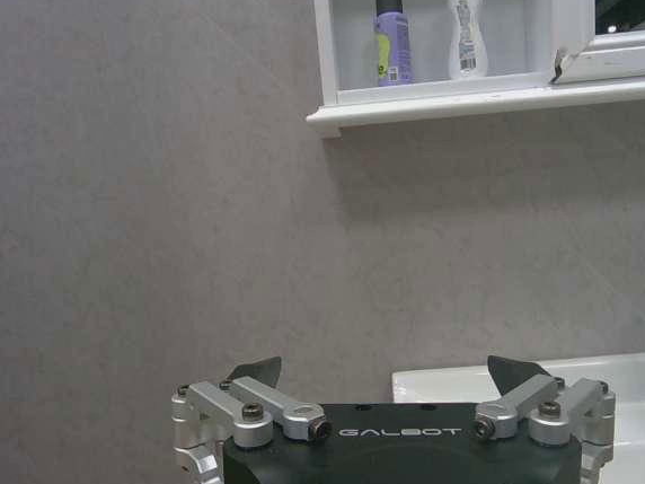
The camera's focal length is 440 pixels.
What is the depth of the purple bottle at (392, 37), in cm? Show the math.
True size ~ 4.0 cm
Edge pixels: (376, 38), (408, 37)
Size in pixels = sqrt((408 - 376)**2 + (38 - 37)**2) = 32 px
Depth = focal length * true size / size in pixels = 440 * 4.0 / 32 = 55.0 cm
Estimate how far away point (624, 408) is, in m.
0.629
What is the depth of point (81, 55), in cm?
64.7
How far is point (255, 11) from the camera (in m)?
0.627
